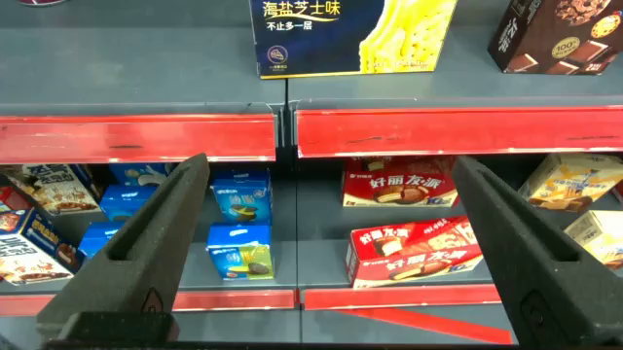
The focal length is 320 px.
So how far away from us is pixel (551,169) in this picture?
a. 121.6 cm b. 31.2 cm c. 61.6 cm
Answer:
c
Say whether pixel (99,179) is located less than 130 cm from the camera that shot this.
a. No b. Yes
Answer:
b
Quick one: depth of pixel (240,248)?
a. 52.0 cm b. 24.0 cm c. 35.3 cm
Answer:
a
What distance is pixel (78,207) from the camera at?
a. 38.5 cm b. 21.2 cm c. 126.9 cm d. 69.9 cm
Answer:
d
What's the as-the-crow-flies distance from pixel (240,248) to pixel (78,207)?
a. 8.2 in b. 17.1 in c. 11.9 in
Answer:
b
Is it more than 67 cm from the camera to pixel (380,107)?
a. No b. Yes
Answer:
a
